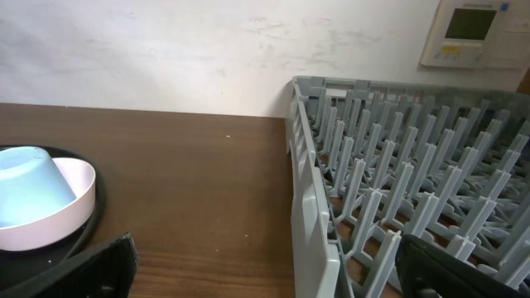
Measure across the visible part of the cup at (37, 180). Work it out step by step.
True span ≈ 7.4 cm
Opposite edges: (37, 147), (37, 219)
Span in the image = 219 − 147 = 72 px
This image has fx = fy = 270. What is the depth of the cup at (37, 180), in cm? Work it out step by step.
Depth = focal length × true span ÷ span in the image = 270 × 7.4 ÷ 72 = 27.8 cm
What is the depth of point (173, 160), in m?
0.449
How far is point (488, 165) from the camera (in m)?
0.451
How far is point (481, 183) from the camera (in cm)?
41.6
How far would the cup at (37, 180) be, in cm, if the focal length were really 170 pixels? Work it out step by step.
Depth = focal length × true span ÷ span in the image = 170 × 7.4 ÷ 72 = 17.5 cm
